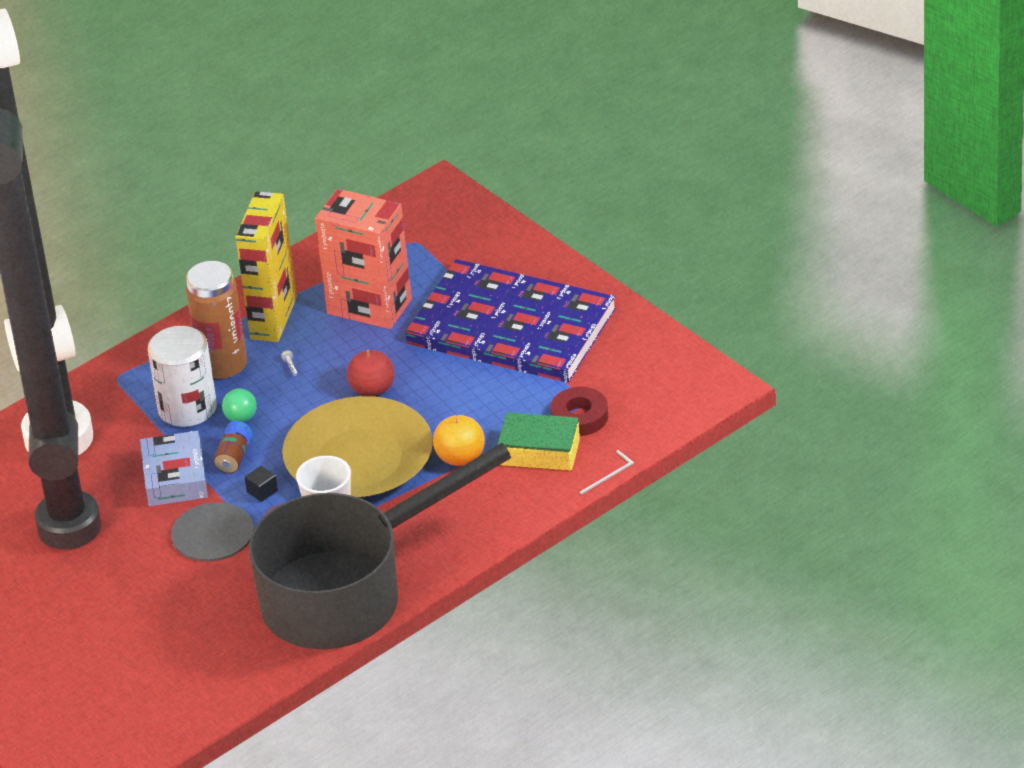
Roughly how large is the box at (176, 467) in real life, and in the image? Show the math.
Real size ≈ 7.1 cm
Edges: (144, 472), (202, 464)
Apparent size = √((202 − 144)² + (472 − 464)²) = 59 px
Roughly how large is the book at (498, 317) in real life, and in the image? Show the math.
Real size ≈ 22.7 cm
Edges: (427, 300), (595, 340)
Apparent size = √((595 − 427)² + (340 − 300)²) = 173 px
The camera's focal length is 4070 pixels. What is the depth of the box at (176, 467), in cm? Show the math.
Distance from the camera = focal length × real size ÷ apparent size = 4070 × 7.1 ÷ 59 = 489.8 cm
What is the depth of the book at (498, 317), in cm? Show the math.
Distance from the camera = focal length × real size ÷ apparent size = 4070 × 22.7 ÷ 173 = 534.0 cm
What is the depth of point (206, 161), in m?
6.573
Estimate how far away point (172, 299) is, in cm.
631.6
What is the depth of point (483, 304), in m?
5.188
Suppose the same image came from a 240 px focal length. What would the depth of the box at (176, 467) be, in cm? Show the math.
Distance from the camera = focal length × real size ÷ apparent size = 240 × 7.1 ÷ 59 = 28.9 cm
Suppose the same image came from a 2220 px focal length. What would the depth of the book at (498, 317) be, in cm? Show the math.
Distance from the camera = focal length × real size ÷ apparent size = 2220 × 22.7 ÷ 173 = 291.3 cm
